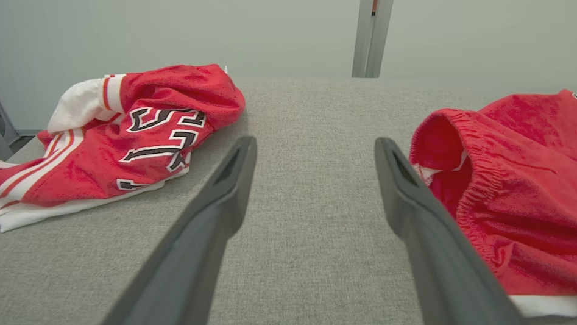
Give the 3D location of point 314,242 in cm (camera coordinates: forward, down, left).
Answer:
(22.3, 5.8, -2.0)

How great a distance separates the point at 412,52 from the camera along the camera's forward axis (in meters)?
0.726

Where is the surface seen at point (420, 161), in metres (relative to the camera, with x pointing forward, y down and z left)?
(0.241, -0.001, -0.110)

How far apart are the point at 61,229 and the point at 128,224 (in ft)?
0.169

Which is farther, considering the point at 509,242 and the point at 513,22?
the point at 513,22

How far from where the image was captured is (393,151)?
9.5cm

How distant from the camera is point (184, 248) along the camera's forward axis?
0.228 ft

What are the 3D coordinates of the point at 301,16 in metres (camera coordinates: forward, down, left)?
(0.674, -0.347, -0.031)

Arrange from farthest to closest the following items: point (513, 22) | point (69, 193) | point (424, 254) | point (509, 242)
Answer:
point (513, 22), point (69, 193), point (509, 242), point (424, 254)

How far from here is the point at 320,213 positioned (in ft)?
0.792

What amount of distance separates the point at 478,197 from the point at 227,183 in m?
0.157

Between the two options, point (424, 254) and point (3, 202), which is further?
point (3, 202)

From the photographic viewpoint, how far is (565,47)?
710mm

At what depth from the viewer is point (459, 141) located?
0.734ft

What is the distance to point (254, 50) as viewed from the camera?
2.377 ft

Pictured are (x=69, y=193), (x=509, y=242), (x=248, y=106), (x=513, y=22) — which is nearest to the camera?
(x=509, y=242)

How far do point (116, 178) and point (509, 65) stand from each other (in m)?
0.938

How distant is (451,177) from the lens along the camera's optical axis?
0.736 feet

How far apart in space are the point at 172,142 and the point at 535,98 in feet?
1.096

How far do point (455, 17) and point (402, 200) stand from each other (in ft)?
2.598

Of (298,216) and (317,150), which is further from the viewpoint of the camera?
(317,150)

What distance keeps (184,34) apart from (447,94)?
1.978 feet

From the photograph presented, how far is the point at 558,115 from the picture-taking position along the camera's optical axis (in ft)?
0.831
